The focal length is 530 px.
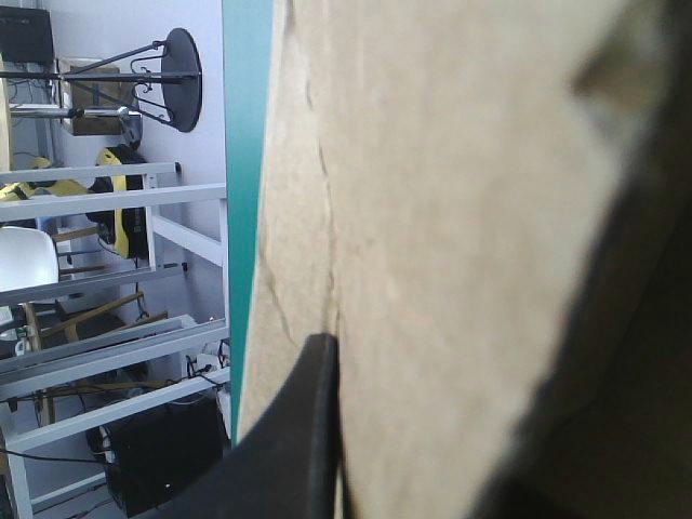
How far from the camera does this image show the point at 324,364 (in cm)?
9.9

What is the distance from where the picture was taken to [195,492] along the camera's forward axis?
64 mm

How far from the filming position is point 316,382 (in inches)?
3.67

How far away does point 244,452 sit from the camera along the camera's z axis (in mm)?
73

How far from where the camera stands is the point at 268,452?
73mm

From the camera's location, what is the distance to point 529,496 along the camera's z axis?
6.1cm

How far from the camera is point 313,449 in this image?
2.89 inches

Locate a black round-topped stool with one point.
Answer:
(182, 80)
